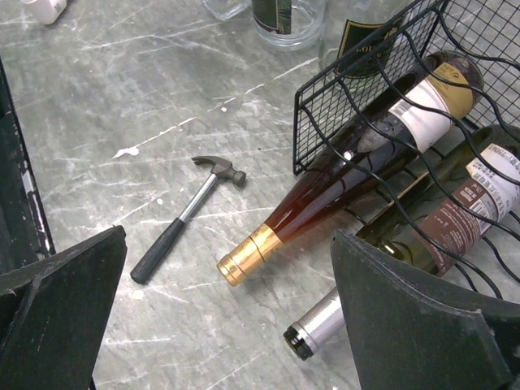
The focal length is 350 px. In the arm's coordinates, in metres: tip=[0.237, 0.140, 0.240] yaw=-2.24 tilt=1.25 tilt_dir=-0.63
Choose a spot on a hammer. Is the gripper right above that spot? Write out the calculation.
Hammer: pixel (185, 215)
Going straight down, the gripper lands at: (259, 295)
Gap right in the picture: about -0.081 m
Gap up in the picture: about 0.084 m
Picture right, in the arm's axes = (cos(yaw), sin(yaw)) = (cos(-2.24), sin(-2.24)) = (-0.620, -0.784)
Picture up, in the arm's axes = (-sin(yaw), cos(yaw)) = (0.784, -0.620)
Move = gap right * picture right + gap up * picture up = -0.081 * (-0.620, -0.784) + 0.084 * (0.784, -0.620) = (0.116, 0.011) m
Goal = tip + move = (0.237, 0.140) + (0.116, 0.011) = (0.353, 0.151) m
Length of the move = sqrt(0.116^2 + 0.011^2) = 0.117 m
Lined up (within 0.02 m)? 0.117 >= 0.02, so no
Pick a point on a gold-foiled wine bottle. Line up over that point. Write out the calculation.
Gold-foiled wine bottle: pixel (344, 175)
Going straight down, the gripper lands at: (259, 295)
Gap right in the picture: about 0.085 m
Gap up in the picture: about 0.102 m
Picture right, in the arm's axes = (cos(yaw), sin(yaw)) = (cos(-2.24), sin(-2.24)) = (-0.620, -0.784)
Picture up, in the arm's axes = (-sin(yaw), cos(yaw)) = (0.784, -0.620)
Move = gap right * picture right + gap up * picture up = 0.085 * (-0.620, -0.784) + 0.102 * (0.784, -0.620) = (0.027, -0.130) m
Goal = tip + move = (0.237, 0.140) + (0.027, -0.130) = (0.264, 0.010) m
Length of the move = sqrt(0.027^2 + (-0.130)^2) = 0.133 m
Lined up already (within 0.02 m)? 0.133 >= 0.02, so no
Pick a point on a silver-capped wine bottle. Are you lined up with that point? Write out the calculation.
Silver-capped wine bottle: pixel (449, 219)
Going straight down, the gripper lands at: (259, 295)
Gap right in the picture: about 0.163 m
Gap up in the picture: about 0.050 m
Picture right, in the arm's axes = (cos(yaw), sin(yaw)) = (cos(-2.24), sin(-2.24)) = (-0.620, -0.784)
Picture up, in the arm's axes = (-sin(yaw), cos(yaw)) = (0.784, -0.620)
Move = gap right * picture right + gap up * picture up = 0.163 * (-0.620, -0.784) + 0.050 * (0.784, -0.620) = (-0.062, -0.159) m
Goal = tip + move = (0.237, 0.140) + (-0.062, -0.159) = (0.175, -0.019) m
Length of the move = sqrt((-0.062)^2 + (-0.159)^2) = 0.171 m
Lined up (within 0.02 m)? 0.171 >= 0.02, so no
